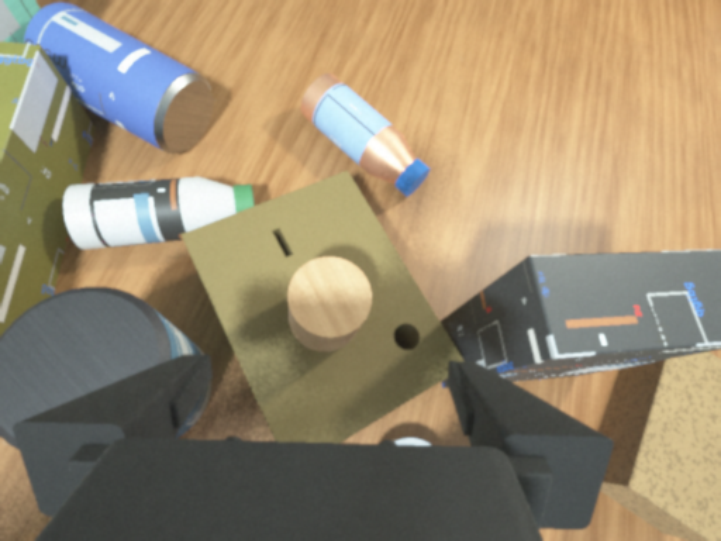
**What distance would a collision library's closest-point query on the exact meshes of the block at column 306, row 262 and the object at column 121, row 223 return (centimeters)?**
1.1

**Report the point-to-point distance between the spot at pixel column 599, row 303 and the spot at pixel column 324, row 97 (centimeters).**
26.0

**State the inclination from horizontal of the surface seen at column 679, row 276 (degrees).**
0

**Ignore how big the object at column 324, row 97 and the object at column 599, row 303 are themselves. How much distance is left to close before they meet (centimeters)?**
11.0

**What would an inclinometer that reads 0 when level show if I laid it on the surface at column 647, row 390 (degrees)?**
90

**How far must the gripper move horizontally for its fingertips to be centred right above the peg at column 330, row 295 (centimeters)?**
4.3

